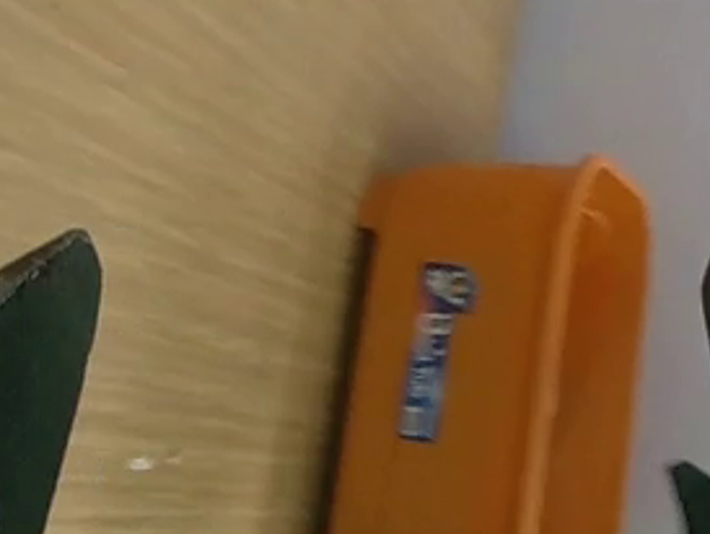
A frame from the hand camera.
Measure the straight-line distance from the spot at (296,94) to the spot at (514,361). Use inches. Number only.
8.7

Measure the straight-line distance from the spot at (332,156) to the spot at (646,156). Use inches. Number only.
15.8

Measure the straight-line distance from the spot at (384,384) to the spot at (265,457). Use inches. Number only.
3.7

In this picture, how far from the camera is the spot at (669,200) (inches)? Number only.
37.6

closest to cam between the spot at (646,156) and the spot at (384,384)?
spot at (384,384)

Could you estimate how far the spot at (514,361) is from the camera (inches)? Number only.
26.0

What distance is the spot at (296,94) from the camera at (inches)? Number only.
25.7

Estimate how far from the lens the spot at (332,156) is. Use inches. Number only.
27.8

